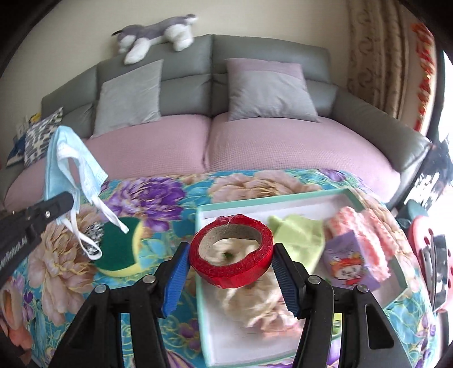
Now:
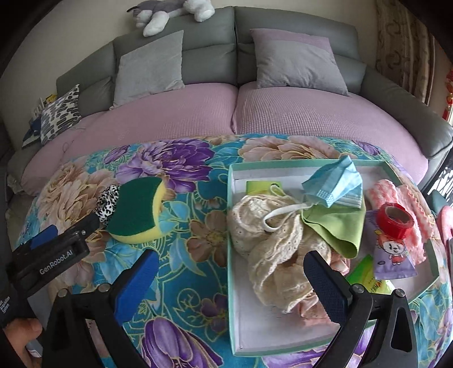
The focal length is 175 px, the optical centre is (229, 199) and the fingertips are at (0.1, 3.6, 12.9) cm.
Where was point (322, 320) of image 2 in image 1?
[281, 332]
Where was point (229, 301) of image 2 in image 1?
[201, 323]
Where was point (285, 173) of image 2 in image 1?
[249, 211]
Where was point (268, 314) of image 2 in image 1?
[236, 333]
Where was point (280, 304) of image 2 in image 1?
[244, 319]
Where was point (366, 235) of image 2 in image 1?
[325, 262]
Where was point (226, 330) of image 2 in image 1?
[200, 348]
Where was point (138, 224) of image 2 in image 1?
[120, 259]
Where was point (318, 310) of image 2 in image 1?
[277, 324]
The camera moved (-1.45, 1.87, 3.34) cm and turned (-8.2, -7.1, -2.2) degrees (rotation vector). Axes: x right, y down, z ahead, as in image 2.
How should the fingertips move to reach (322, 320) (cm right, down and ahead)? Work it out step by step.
In image 1: (281, 332)
Lens distortion: too large to triangulate
Depth by eye ≈ 11.2 cm
Right of the camera ≈ 8.3 cm
Down from the camera ≈ 10.8 cm
Offset = (right, down, depth) - fingertips = (8.3, 10.8, 11.2) - (0.1, 3.6, 12.9) = (8.2, 7.2, -1.7) cm
Between the fingers? no
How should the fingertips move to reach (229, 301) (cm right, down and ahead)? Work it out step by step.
In image 1: (201, 323)
Lens distortion: too large to triangulate
Depth by eye ≈ 13.3 cm
Right of the camera ≈ 0.0 cm
Down from the camera ≈ 8.8 cm
Offset = (right, down, depth) - fingertips = (0.0, 8.8, 13.3) - (0.1, 3.6, 12.9) = (-0.1, 5.2, 0.4) cm
Between the fingers? no
